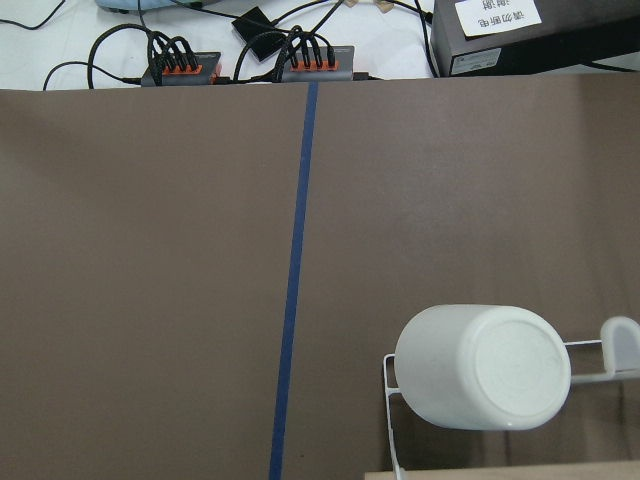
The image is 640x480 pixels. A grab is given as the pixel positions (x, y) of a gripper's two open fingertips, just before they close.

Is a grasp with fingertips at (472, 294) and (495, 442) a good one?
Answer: Yes

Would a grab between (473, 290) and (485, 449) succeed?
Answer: Yes

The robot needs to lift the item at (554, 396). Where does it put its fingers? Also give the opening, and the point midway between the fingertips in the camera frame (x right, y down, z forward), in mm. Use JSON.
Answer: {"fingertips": [[468, 289], [479, 450]], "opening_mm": 82, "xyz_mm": [80, 67, 243]}

